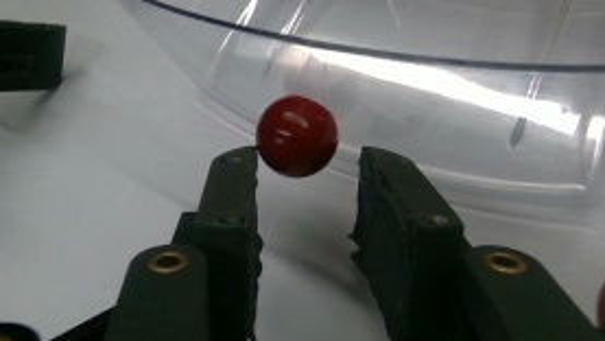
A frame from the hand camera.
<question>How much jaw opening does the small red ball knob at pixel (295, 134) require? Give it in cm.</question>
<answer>1.5 centimetres</answer>
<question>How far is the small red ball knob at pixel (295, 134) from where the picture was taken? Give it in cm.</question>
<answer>8.8 centimetres</answer>
